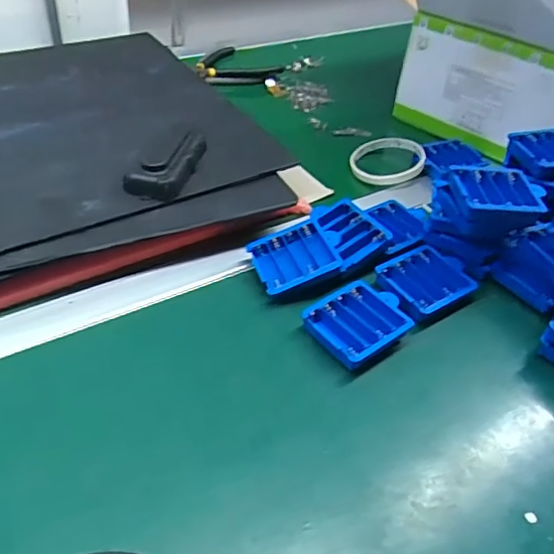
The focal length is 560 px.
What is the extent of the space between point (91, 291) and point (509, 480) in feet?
1.15

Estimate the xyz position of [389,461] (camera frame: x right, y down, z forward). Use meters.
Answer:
(0.080, 0.132, 0.403)

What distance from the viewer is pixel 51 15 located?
98.1cm

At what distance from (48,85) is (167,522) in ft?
1.63

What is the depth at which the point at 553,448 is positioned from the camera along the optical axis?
0.41 meters

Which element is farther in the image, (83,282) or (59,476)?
(83,282)

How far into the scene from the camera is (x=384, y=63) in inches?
37.11

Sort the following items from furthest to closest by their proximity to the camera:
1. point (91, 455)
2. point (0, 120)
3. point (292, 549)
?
point (0, 120), point (91, 455), point (292, 549)

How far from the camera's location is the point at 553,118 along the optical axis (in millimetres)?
608

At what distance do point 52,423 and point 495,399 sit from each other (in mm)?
331

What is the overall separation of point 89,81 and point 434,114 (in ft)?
1.36

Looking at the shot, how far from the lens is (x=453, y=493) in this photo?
378 millimetres

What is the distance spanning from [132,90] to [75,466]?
417 mm

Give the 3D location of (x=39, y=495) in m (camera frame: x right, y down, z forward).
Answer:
(-0.152, 0.140, 0.362)

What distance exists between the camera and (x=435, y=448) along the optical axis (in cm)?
40.9

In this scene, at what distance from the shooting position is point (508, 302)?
1.675 ft

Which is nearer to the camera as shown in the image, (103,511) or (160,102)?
(103,511)

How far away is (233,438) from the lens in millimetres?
410

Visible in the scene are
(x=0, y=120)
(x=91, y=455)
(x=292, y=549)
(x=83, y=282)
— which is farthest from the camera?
(x=0, y=120)

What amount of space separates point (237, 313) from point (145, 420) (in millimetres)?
121

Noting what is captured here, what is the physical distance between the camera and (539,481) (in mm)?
383

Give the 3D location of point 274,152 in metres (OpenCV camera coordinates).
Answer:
(-0.002, -0.122, 0.554)

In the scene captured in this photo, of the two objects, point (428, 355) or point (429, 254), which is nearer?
point (428, 355)
